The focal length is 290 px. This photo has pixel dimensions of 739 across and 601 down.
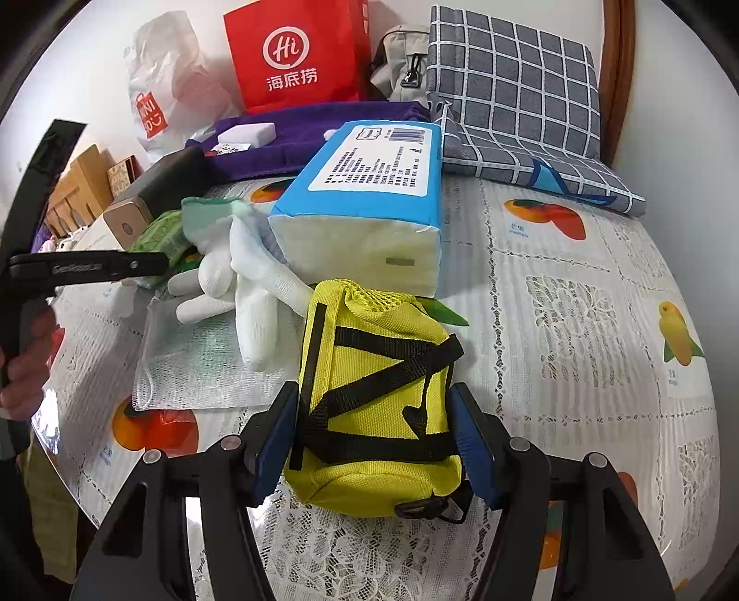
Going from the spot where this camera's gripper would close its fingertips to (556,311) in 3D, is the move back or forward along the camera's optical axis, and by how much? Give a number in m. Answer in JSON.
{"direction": "forward", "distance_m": 0.023}

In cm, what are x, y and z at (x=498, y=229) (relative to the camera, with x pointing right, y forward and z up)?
(9.5, 20.0, 6.7)

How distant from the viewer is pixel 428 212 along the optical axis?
126mm

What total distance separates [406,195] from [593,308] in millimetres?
145

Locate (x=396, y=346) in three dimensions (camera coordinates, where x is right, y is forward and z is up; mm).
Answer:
(9, 120, -14)

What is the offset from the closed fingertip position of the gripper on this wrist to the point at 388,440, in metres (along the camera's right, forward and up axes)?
(0.004, -0.032, -0.010)

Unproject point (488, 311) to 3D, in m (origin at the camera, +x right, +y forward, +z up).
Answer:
(0.065, 0.156, 0.002)

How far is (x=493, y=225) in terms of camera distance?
20.2cm

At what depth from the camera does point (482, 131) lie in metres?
0.297

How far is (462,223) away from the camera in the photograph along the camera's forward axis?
0.670 feet

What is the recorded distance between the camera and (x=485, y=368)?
13.5 cm

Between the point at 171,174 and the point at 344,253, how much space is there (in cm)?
23.5

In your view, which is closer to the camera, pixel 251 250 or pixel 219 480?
pixel 219 480

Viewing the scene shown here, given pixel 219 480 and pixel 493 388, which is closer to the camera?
pixel 219 480

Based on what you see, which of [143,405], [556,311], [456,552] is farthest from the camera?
[556,311]

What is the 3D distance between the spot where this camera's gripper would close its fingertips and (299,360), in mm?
45

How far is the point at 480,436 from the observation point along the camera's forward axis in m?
0.075

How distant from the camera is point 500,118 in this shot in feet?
0.942

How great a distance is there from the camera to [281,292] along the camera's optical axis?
139 millimetres

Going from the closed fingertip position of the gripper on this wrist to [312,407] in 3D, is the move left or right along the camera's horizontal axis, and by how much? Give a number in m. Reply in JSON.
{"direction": "left", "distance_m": 0.025}

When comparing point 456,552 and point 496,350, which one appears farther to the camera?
point 496,350

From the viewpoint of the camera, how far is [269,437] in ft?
0.243

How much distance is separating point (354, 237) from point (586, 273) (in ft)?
0.568

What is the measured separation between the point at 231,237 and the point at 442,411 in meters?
0.148

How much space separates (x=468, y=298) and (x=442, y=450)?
0.309ft

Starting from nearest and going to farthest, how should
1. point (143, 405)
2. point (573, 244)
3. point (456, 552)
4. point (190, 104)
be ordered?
point (456, 552)
point (143, 405)
point (573, 244)
point (190, 104)

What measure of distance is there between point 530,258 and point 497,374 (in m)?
0.098
